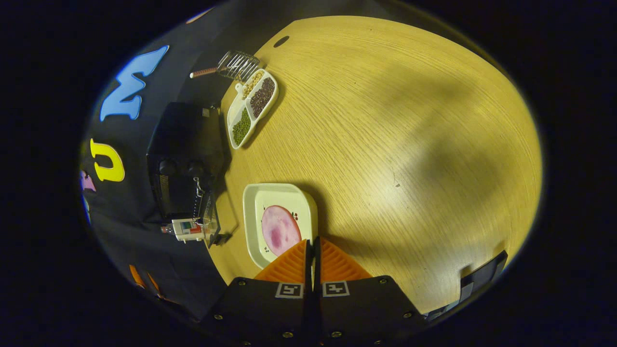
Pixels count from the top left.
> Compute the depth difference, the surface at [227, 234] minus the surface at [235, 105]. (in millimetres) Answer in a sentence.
The surface at [227, 234] is farther by 60 millimetres.
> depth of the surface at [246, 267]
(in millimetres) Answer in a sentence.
It's 303 millimetres away.
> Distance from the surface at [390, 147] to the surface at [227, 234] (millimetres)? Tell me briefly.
About 431 millimetres.
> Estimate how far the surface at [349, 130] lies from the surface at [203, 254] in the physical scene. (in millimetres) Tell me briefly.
Somewhere around 1364 millimetres.
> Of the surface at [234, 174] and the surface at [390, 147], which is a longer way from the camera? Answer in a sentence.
The surface at [234, 174] is further away.
